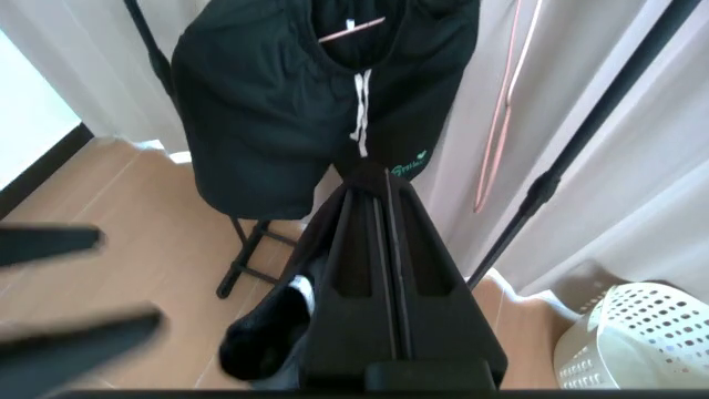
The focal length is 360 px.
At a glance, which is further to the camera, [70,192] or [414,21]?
[70,192]

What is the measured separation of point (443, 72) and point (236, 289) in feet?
3.556

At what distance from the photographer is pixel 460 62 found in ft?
2.019

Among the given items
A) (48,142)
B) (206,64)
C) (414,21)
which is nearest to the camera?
(206,64)

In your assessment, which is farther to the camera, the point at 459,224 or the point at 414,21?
the point at 459,224

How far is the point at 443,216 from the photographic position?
1146 mm

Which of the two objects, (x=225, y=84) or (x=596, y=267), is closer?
(x=225, y=84)

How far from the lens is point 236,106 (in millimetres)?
488

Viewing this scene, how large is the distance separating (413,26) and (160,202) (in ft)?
4.616

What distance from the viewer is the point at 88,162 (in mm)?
1686

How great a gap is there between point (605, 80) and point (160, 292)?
4.770ft

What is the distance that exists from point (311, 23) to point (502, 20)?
337mm

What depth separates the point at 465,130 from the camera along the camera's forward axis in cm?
81.9

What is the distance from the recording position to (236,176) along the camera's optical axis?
60.9 cm

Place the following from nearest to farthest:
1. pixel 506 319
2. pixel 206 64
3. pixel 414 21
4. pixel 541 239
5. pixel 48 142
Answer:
1. pixel 206 64
2. pixel 414 21
3. pixel 541 239
4. pixel 506 319
5. pixel 48 142

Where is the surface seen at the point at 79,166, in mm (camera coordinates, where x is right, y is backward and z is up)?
(-1264, -1666, 155)

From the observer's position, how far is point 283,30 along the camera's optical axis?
0.440 m

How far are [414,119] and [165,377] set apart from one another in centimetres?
114.4

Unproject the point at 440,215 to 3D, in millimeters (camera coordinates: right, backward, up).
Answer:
(275, -1130, -48)

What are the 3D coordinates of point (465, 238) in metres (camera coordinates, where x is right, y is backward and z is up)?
(0.373, -1.188, -0.127)

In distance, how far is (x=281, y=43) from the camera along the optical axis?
1.474ft

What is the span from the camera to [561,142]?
0.726 m

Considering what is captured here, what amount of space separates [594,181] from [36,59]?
190.9cm
